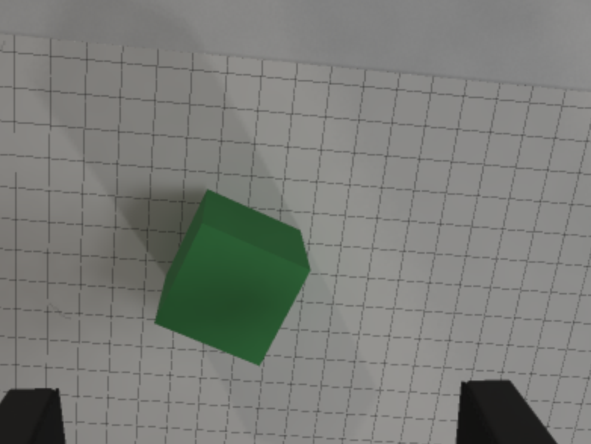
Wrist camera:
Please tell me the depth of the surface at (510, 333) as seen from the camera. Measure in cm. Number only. 22.6
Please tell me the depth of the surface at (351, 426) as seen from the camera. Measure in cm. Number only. 23.2
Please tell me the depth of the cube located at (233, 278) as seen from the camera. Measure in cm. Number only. 17.8
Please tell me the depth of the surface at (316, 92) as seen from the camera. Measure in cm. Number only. 19.5
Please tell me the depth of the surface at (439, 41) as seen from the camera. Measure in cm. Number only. 19.4
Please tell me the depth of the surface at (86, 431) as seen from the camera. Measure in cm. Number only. 22.5
